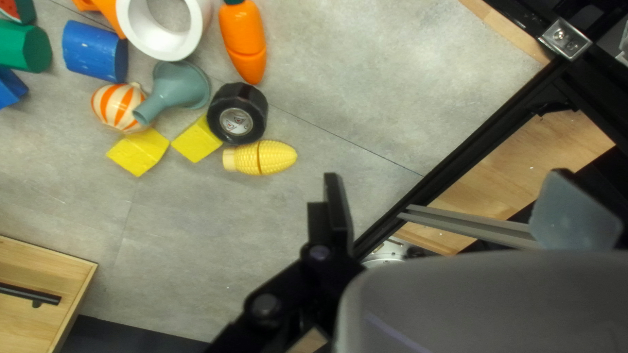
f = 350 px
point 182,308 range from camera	26.2 inches.
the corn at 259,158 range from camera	14.3 inches.
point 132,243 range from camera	20.7 inches.
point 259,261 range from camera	21.6 inches.
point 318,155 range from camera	15.7 inches.
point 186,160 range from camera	16.1 inches.
